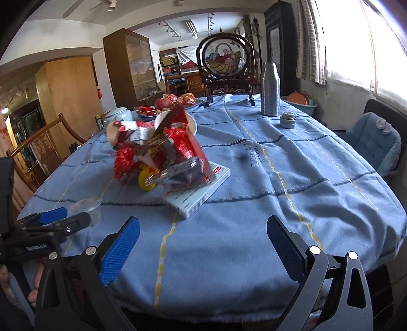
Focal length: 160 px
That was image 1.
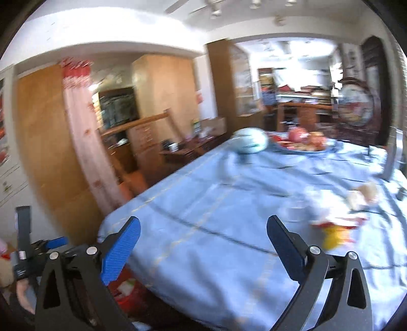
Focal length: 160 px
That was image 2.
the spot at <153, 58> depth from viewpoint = 1.63 meters.
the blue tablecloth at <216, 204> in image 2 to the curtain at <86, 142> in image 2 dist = 1.51 meters.
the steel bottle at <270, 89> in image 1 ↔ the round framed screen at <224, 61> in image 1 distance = 0.29 meters.
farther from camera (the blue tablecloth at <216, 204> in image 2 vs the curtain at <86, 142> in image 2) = The curtain.
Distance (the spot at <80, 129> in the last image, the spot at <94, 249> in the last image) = 1.63 meters.
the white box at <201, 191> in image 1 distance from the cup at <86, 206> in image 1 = 0.17 meters.
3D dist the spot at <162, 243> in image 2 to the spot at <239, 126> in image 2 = 2.47 meters.
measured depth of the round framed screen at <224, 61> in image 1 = 0.57 meters.
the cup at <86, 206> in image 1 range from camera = 0.18 meters.
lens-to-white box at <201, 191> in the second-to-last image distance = 0.21 meters.
